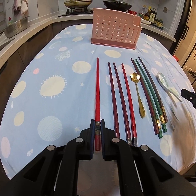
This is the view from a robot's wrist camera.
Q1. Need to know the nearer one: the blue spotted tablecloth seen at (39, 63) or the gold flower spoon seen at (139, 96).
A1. gold flower spoon

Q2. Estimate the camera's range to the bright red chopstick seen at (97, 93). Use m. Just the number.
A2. 0.186

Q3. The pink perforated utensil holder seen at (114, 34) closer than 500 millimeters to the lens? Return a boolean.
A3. true

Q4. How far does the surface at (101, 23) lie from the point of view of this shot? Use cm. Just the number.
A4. 23.9

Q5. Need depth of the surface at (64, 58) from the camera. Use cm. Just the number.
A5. 24.5

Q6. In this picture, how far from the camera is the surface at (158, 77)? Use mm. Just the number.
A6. 226

